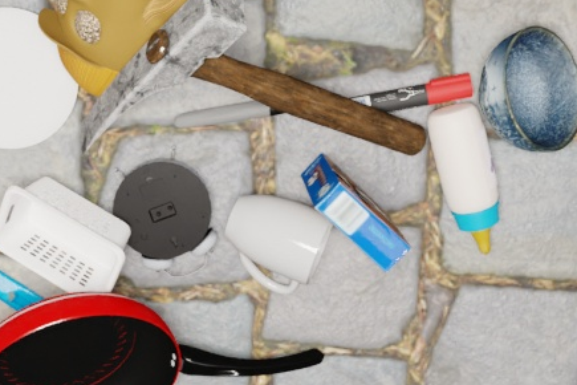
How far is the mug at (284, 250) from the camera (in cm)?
116.9
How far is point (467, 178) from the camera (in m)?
1.121
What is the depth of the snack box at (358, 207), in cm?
110.7
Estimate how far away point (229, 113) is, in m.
1.152
